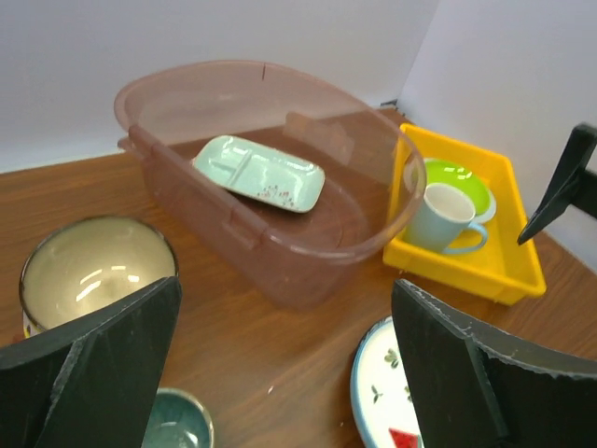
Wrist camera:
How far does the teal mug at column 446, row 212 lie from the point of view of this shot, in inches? The camera is 21.6 inches from the teal mug at column 446, row 212.
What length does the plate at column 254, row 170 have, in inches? Roughly 8.7 inches at its longest.
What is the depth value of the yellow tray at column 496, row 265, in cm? About 62.8 centimeters from the camera.
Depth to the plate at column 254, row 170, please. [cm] Around 64.8 centimeters.
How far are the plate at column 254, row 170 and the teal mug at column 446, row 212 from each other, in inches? Just about 13.0 inches.
